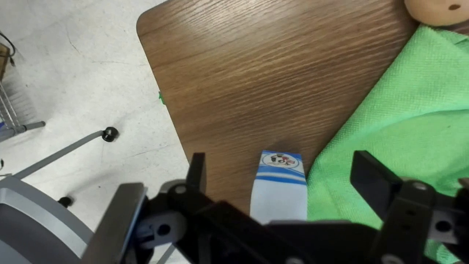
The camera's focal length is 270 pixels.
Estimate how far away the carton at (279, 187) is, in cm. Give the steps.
Real span ≈ 3.7 cm
Endpoints: (252, 187), (306, 187)
Span in the image = 306 - 252 = 54 px
Depth = focal length * real span / span in the image = 270 * 3.7 / 54 = 18.5 cm
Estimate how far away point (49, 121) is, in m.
1.132
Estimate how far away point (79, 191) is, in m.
1.179
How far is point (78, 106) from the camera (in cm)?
108.5
